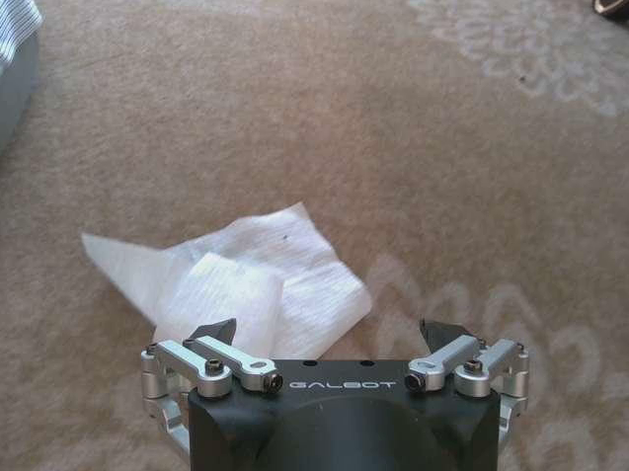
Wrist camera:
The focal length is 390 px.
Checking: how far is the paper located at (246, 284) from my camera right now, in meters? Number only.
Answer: 0.254
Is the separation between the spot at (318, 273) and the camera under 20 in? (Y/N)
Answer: Y.
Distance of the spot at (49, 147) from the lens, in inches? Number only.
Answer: 12.7
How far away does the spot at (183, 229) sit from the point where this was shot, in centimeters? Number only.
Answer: 29.4
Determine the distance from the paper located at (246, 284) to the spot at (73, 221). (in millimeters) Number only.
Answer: 144
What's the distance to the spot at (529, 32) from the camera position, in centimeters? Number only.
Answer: 59.5
